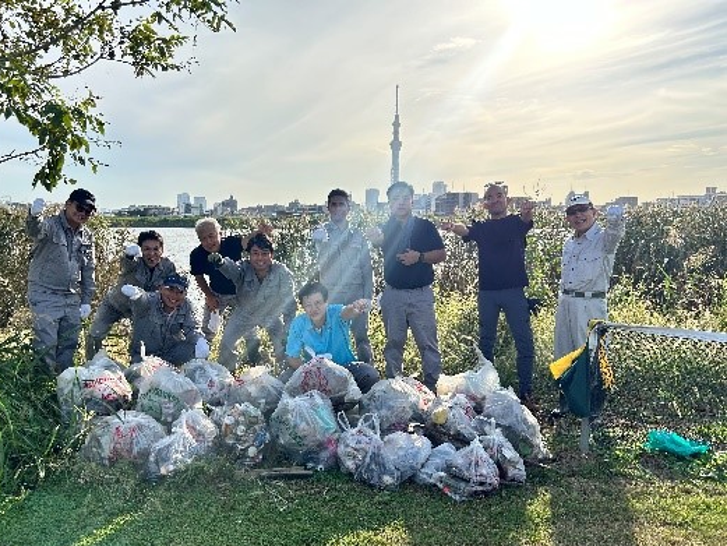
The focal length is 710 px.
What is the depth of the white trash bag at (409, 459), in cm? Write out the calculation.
Edges: (386, 435), (414, 475)
Real size: about 29.4 cm
Size in pixels = sqrt((414 - 386)^2 + (475 - 435)^2) = 49 px
Depth = focal length * real size / size in pixels = 710 * 29.4 / 49 = 426.0 cm
